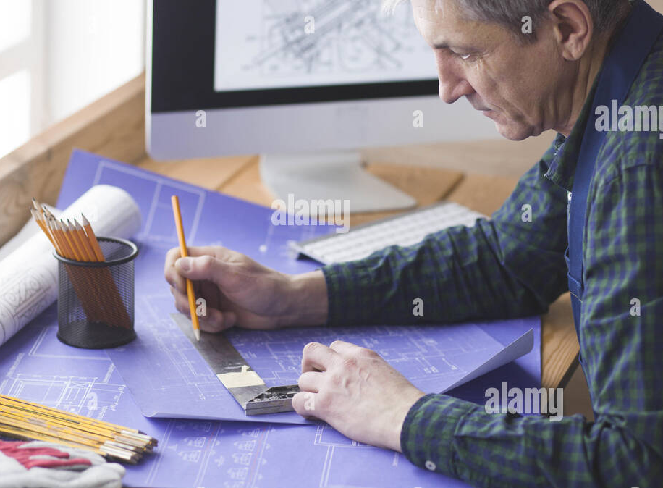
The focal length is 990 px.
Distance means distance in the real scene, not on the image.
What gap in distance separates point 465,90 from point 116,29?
153 cm

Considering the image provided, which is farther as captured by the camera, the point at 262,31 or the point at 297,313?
the point at 262,31

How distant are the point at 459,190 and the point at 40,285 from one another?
32.5 inches

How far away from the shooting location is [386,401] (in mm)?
985

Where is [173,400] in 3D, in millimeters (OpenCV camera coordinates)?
(-165, 163, 1024)

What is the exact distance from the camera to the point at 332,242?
1.47 metres

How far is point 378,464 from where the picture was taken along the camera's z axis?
95 cm

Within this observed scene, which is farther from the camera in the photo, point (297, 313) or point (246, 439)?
point (297, 313)

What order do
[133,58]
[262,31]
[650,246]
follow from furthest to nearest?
1. [133,58]
2. [262,31]
3. [650,246]

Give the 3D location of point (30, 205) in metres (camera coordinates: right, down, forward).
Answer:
(-0.46, -0.06, 1.49)

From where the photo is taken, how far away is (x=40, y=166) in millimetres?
1521

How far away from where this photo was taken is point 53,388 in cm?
104

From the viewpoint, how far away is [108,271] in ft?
3.68

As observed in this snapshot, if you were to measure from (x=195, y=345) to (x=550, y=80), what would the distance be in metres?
0.50

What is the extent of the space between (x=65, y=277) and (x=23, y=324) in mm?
89

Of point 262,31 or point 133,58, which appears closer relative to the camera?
point 262,31

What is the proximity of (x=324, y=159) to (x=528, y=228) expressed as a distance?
555mm

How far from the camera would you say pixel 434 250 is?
133 centimetres

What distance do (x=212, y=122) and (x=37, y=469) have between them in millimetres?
770

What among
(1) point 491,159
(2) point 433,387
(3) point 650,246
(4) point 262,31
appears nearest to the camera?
(3) point 650,246

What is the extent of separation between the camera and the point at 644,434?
860mm

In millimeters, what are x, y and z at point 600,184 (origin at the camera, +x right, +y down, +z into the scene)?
(251, -55, 928)

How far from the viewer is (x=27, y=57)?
8.91ft
